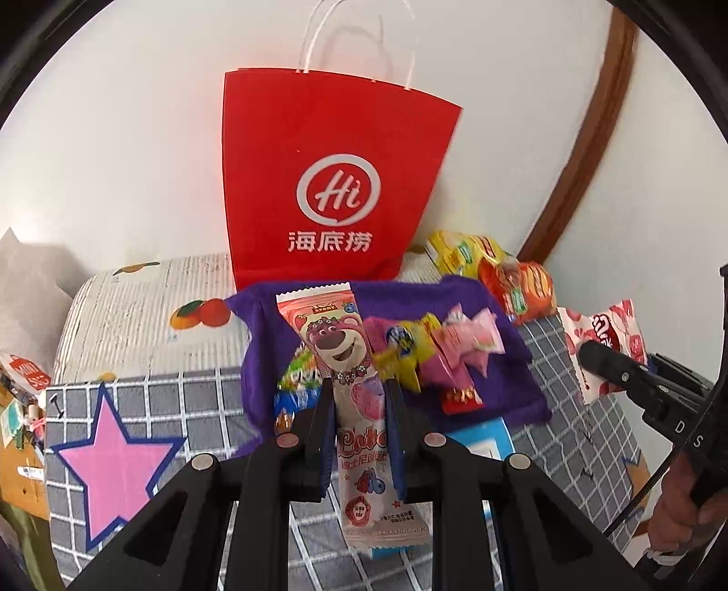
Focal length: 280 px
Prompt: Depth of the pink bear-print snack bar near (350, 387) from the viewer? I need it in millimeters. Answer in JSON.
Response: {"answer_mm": 106}

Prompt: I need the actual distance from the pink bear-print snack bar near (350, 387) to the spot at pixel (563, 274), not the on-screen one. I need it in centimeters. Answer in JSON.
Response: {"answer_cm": 72.6}

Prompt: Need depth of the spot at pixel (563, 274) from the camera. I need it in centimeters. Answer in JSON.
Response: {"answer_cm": 57.8}

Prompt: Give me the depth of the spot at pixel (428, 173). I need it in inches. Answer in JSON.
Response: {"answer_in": 10.6}

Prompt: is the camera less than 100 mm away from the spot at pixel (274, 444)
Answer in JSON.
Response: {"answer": true}

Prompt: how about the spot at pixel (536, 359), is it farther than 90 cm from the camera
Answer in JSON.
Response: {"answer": false}

